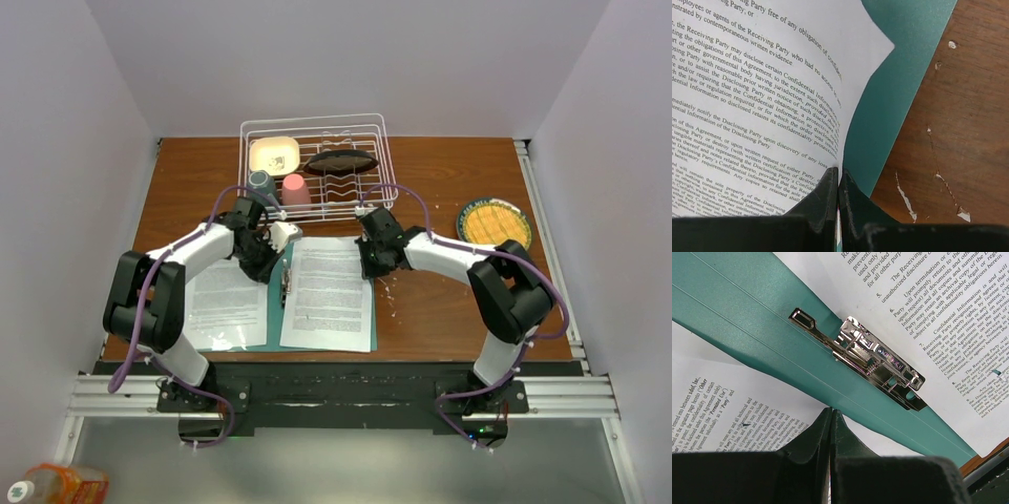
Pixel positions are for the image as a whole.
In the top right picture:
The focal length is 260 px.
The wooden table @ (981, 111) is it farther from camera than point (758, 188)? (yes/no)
no
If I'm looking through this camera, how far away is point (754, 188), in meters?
Estimated at 0.164 meters.
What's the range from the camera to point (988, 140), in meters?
0.131 meters, roughly.
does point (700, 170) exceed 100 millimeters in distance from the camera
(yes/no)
yes
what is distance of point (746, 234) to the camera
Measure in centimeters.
It's 3.1 centimeters away.
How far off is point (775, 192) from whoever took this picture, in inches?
Roughly 6.4 inches.
